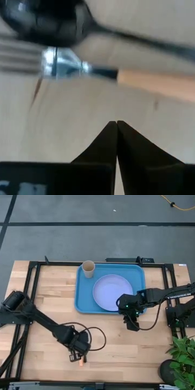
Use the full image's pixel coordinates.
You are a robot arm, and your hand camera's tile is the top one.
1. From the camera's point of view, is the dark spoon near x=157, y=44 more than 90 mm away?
Yes
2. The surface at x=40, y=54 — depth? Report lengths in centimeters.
That's 12.0 cm.
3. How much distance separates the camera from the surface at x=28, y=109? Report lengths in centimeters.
The camera is 13.1 cm from the surface at x=28, y=109.
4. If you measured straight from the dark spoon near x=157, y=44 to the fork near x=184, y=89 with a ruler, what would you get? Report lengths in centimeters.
Estimated: 3.9 cm.
